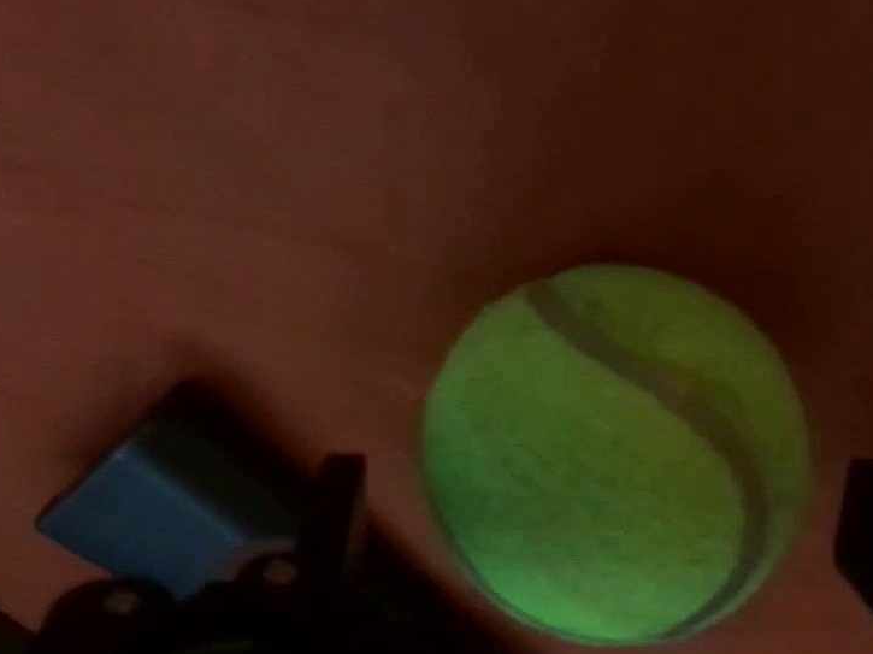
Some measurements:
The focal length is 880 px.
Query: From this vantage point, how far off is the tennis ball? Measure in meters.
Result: 0.121 m.
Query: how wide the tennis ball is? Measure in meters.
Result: 0.057 m.
